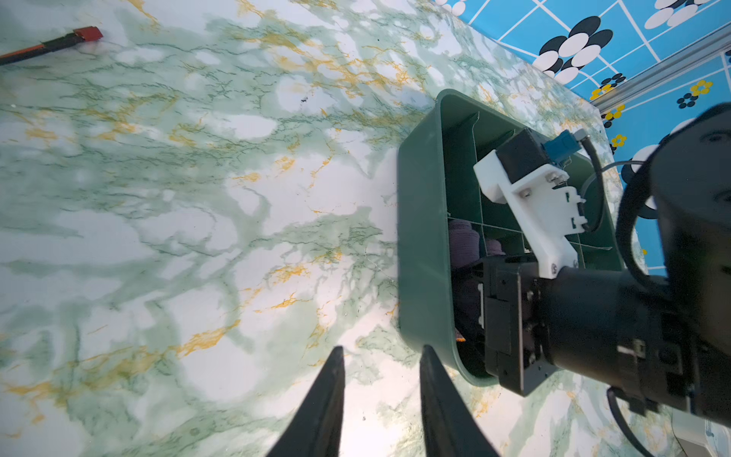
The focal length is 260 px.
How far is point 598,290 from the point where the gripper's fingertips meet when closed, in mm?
122

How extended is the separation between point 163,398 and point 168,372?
0.01 m

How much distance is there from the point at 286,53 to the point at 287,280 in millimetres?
214

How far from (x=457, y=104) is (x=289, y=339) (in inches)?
9.95

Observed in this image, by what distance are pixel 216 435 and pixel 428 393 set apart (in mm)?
175

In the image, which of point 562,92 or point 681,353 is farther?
point 562,92

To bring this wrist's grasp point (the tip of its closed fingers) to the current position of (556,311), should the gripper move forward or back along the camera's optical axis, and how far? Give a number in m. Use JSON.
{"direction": "forward", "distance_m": 0.048}

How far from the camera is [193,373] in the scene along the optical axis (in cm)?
17.0

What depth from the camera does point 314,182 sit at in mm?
245

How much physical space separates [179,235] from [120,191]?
0.148 feet

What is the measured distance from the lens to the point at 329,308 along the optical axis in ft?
0.73

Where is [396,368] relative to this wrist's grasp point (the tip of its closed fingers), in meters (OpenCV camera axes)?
(0.015, 0.085, 0.144)

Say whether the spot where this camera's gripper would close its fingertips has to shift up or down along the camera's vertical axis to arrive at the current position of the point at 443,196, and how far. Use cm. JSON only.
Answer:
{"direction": "up", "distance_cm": 6.2}

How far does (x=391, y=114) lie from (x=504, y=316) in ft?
0.81

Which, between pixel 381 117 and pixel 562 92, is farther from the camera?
pixel 562 92

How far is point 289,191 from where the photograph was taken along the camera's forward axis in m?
0.23

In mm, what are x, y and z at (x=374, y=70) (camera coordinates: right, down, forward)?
(-8, -165, 320)

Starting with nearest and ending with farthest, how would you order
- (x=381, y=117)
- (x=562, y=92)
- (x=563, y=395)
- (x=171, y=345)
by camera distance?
(x=171, y=345) < (x=381, y=117) < (x=563, y=395) < (x=562, y=92)

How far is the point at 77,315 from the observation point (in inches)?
5.97

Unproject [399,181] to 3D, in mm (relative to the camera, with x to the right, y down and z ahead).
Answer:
(20, -31, 285)

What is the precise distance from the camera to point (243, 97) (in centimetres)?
23.3

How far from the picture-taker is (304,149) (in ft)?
0.82

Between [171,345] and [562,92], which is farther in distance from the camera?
[562,92]

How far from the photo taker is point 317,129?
10.28 inches

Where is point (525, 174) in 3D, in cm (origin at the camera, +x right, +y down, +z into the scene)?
(9.5, -2.3, 16.9)

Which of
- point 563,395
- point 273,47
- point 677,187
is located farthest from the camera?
point 563,395

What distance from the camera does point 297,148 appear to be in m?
0.24
